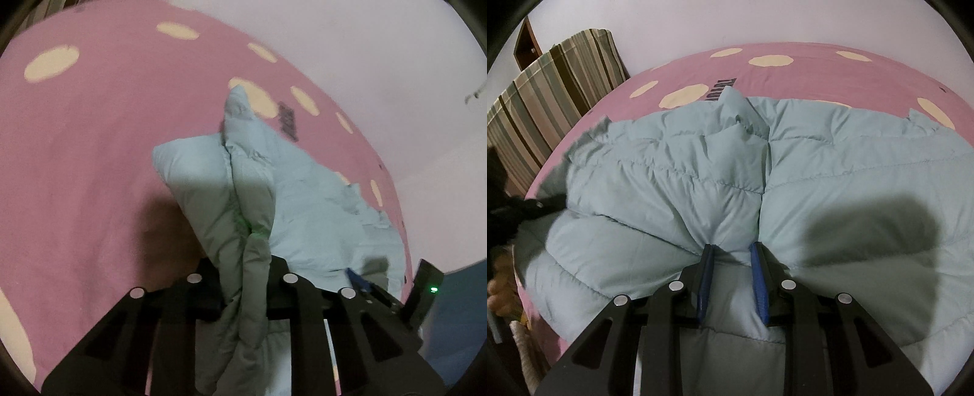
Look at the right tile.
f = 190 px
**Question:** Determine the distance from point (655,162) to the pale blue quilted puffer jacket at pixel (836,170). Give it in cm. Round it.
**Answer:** 15 centimeters

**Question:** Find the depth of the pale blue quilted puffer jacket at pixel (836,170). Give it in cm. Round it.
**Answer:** 12 centimeters

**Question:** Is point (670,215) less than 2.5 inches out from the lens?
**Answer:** No

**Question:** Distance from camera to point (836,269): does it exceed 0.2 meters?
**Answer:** No

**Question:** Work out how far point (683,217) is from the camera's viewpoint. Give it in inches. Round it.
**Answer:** 5 inches

